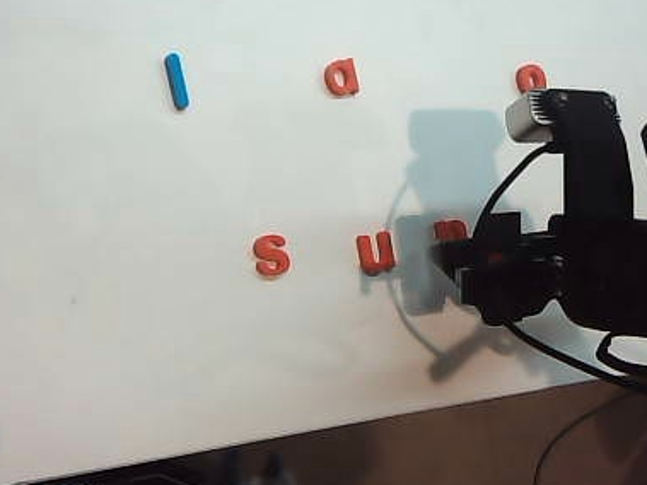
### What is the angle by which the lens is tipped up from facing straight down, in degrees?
about 28°

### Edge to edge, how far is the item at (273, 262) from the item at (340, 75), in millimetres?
about 99 mm

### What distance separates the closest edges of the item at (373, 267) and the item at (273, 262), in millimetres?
about 48 mm

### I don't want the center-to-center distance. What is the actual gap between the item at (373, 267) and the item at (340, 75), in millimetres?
about 89 mm

